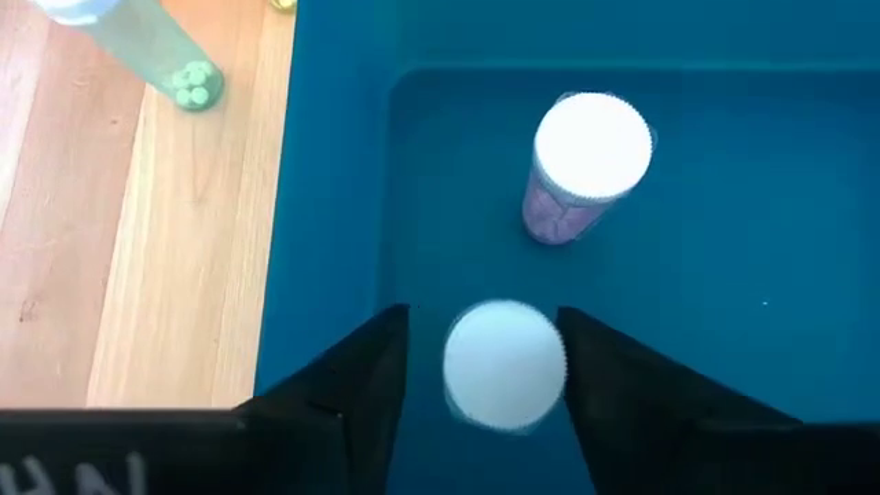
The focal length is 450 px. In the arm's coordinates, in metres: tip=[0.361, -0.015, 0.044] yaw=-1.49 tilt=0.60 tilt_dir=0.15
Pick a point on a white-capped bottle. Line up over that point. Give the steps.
White-capped bottle: pixel (505, 365)
Going straight down, the gripper lands at: (485, 329)
Error right in the image ≈ 0.004 m
Error up in the image ≈ -0.009 m
Image right, in the arm's axes = (cos(yaw), sin(yaw)) = (cos(-1.49), sin(-1.49)) = (0.081, -0.997)
Image up, in the arm's axes = (-sin(yaw), cos(yaw)) = (0.997, 0.081)
Move = error right * image right + error up * image up = 0.004 * (0.081, -0.997) + (-0.009) * (0.997, 0.081) = (-0.009, -0.005) m
Target = tip + move = (0.361, -0.015) + (-0.009, -0.005) = (0.352, -0.020) m
Length of the move = sqrt((-0.009)^2 + (-0.005)^2) = 0.010 m
Lined up to begin with (within 0.02 m)? 0.010 < 0.02, so yes
